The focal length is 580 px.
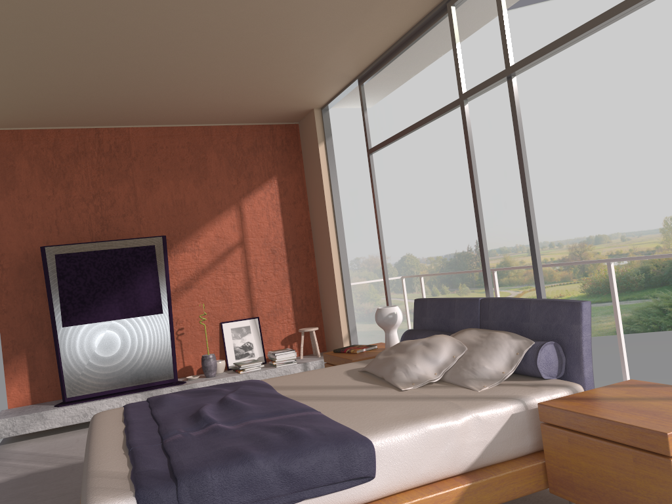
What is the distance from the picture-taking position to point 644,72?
21.0m

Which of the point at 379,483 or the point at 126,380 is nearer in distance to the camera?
the point at 379,483

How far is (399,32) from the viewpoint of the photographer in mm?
4872

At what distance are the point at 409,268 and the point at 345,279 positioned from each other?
1705 cm

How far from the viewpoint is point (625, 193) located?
69.4ft

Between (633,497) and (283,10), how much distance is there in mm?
3678

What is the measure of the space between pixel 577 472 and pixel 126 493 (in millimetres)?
1727

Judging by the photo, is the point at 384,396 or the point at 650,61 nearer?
the point at 384,396

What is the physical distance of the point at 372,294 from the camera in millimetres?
23997

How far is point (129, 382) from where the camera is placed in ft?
19.3

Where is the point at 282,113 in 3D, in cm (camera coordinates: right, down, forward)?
(-63, -162, 684)

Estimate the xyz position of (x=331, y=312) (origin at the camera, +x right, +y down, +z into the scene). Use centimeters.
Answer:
(-5, 71, 693)

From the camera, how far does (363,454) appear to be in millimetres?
2254

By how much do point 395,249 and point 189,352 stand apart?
17.6 metres

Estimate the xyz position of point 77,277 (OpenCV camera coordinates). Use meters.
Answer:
(-2.60, 0.25, 5.86)

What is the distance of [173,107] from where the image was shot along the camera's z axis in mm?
6096

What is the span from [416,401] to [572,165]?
21042mm

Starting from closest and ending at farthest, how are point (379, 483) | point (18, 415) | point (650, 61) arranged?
point (379, 483), point (18, 415), point (650, 61)

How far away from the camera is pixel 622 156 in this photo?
834 inches

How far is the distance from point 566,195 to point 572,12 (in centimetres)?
681

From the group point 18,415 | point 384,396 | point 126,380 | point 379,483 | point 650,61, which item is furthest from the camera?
point 650,61

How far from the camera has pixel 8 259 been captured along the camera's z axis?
601 cm

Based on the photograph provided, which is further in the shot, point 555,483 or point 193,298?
point 193,298
